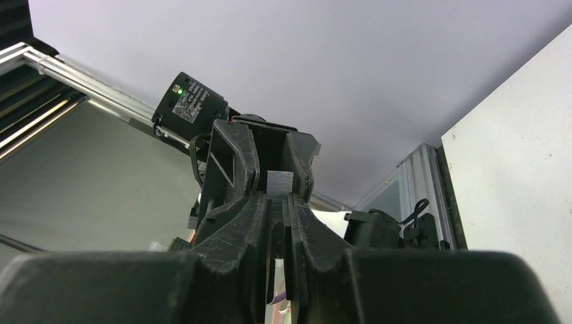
### Roughly how far is the point at <546, 171> from the point at <276, 104> in the actual scene?
486 mm

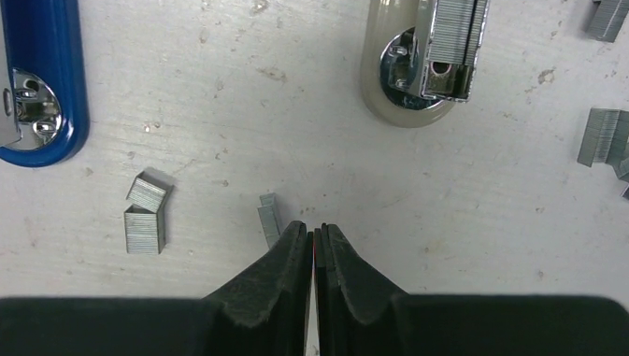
### Roughly how far is the point at <210, 240> from the point at <369, 58> in the actual scene?
94 mm

